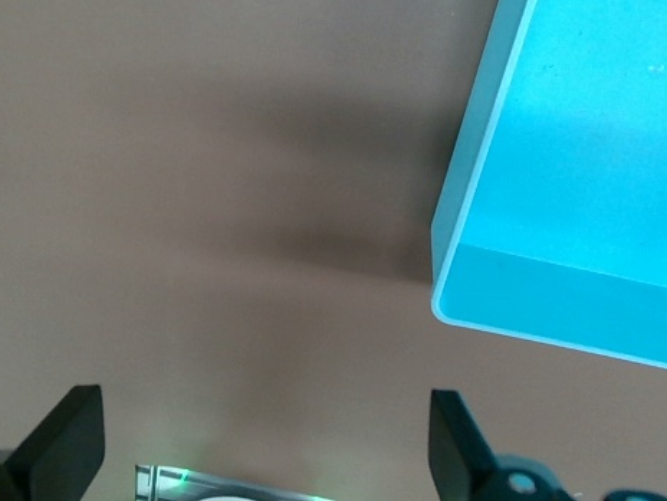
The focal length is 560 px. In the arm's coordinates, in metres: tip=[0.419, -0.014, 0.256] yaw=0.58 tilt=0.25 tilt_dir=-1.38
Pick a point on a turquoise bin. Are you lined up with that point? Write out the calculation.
Turquoise bin: at (600, 223)
Spot straight below the gripper: (323, 162)
Gap right in the picture ≈ 0.202 m
Gap up in the picture ≈ -0.042 m
Picture right, in the arm's axes = (cos(yaw), sin(yaw)) = (cos(0.58), sin(0.58)) = (0.836, 0.548)
Picture up, in the arm's axes = (-sin(yaw), cos(yaw)) = (-0.548, 0.836)
Move = gap right · picture right + gap up · picture up = 0.202 · (0.836, 0.548) + (-0.042) · (-0.548, 0.836) = (0.192, 0.076) m
New position = tip + move = (0.419, -0.014) + (0.192, 0.076) = (0.611, 0.062) m
Distance to move = √(0.192² + 0.076²) = 0.206 m
Lined up (within 0.02 m)? 0.206 ≥ 0.02, so no
